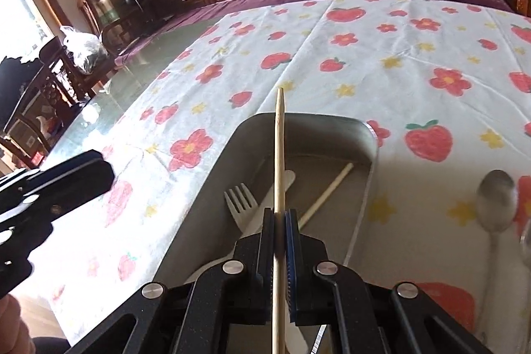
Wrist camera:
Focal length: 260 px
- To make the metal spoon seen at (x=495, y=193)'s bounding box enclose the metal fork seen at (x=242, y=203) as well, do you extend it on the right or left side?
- left
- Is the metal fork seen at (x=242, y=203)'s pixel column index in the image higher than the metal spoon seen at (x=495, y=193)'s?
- no
